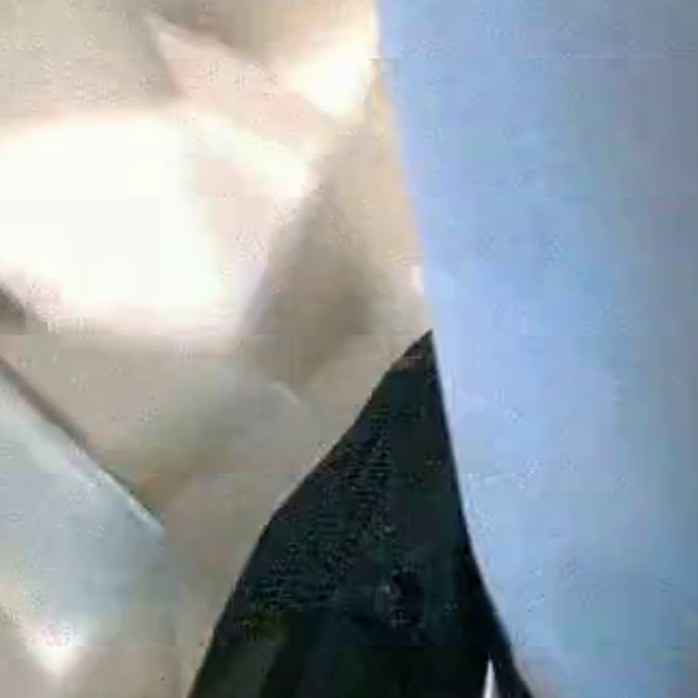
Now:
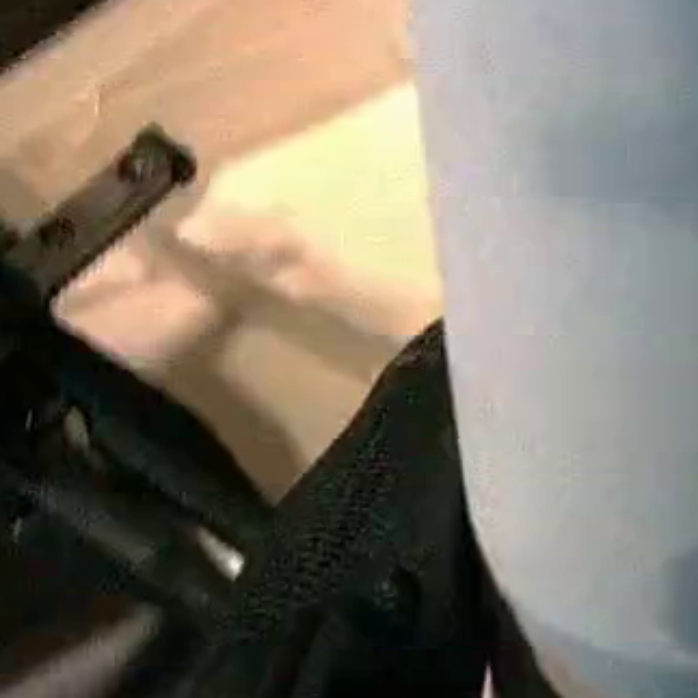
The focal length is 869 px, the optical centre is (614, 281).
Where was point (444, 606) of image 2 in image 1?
on the gripper
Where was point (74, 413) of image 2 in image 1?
out of view
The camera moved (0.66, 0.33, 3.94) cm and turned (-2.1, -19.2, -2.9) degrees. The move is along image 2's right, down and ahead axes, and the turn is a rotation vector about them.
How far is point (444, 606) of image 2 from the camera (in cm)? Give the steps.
Same point in image 1: it moves with the camera, so can't triangulate
Depth: about 6.9 cm
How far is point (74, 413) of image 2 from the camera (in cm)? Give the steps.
Same point in image 1: out of view, so can't triangulate
Depth: about 20.1 cm
